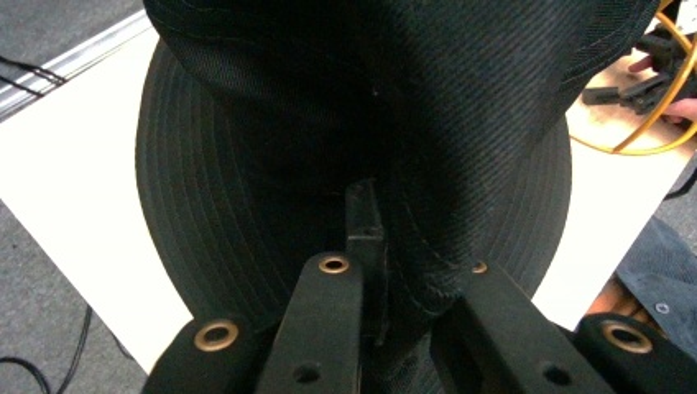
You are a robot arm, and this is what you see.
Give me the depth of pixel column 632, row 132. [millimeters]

471 mm

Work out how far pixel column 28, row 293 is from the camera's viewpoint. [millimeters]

976 mm

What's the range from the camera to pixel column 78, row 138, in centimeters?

41.4 cm

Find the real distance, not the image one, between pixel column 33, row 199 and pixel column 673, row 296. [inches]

29.3 in

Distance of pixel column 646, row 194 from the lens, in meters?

0.444 m

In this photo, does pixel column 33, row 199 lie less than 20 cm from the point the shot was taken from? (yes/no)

No

